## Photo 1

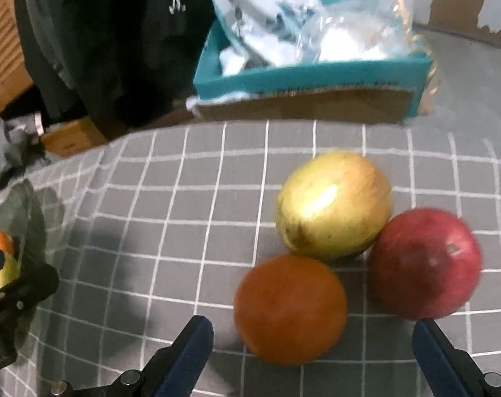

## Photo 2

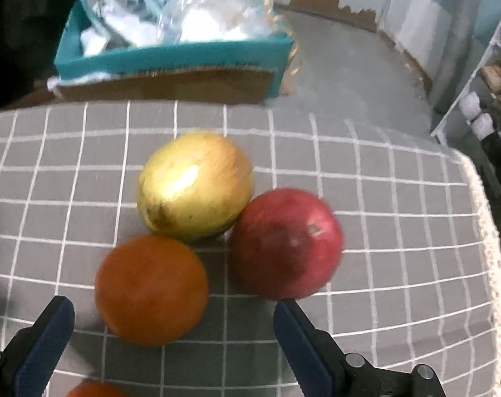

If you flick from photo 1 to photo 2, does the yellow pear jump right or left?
left
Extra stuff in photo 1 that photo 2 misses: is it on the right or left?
left
